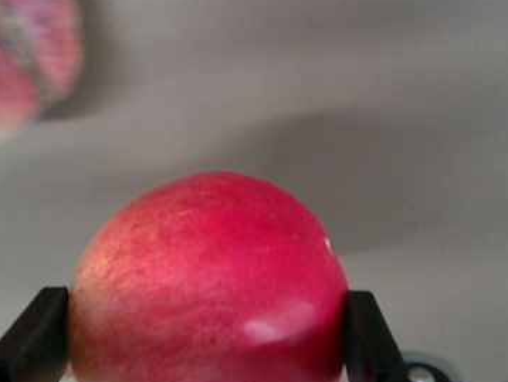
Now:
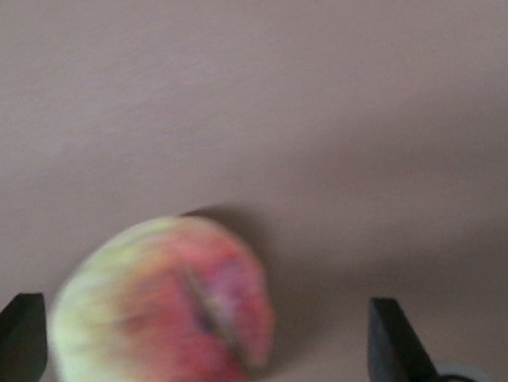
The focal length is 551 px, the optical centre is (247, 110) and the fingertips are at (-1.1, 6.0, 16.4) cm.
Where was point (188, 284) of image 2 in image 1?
out of view
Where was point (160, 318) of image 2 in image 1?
out of view
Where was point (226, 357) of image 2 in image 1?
[21, 75]
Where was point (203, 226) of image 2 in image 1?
out of view
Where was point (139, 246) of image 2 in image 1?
out of view
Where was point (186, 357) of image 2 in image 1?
out of view
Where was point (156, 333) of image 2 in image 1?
out of view
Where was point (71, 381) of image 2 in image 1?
out of view
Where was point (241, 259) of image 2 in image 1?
out of view
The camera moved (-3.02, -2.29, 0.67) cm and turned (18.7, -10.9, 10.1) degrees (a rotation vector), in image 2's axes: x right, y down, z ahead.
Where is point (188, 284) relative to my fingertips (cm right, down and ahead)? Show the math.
Same point in image 1: out of view, so can't triangulate
Estimated depth ≈ 18.6 cm
Right of the camera = (x - centre x) × depth / focal length = (188 - 247) × 18.6 / 551 = -2.0 cm
Down from the camera = (y - centre y) × depth / focal length = (284 - 110) × 18.6 / 551 = 5.9 cm
From the fingertips = (right, down, depth) - fingertips = (-2.0, 5.9, 18.6) - (-1.1, 6.0, 16.4) = (-0.9, -0.1, 2.2) cm
Between the fingers? no
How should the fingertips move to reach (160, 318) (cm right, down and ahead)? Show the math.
Same point in image 1: out of view, so can't triangulate
Estimated depth ≈ 17.6 cm
Right of the camera = (x - centre x) × depth / focal length = (160 - 247) × 17.6 / 551 = -2.8 cm
Down from the camera = (y - centre y) × depth / focal length = (318 - 110) × 17.6 / 551 = 6.6 cm
From the fingertips = (right, down, depth) - fingertips = (-2.8, 6.6, 17.6) - (-1.1, 6.0, 16.4) = (-1.7, 0.6, 1.2) cm
Between the fingers? maybe
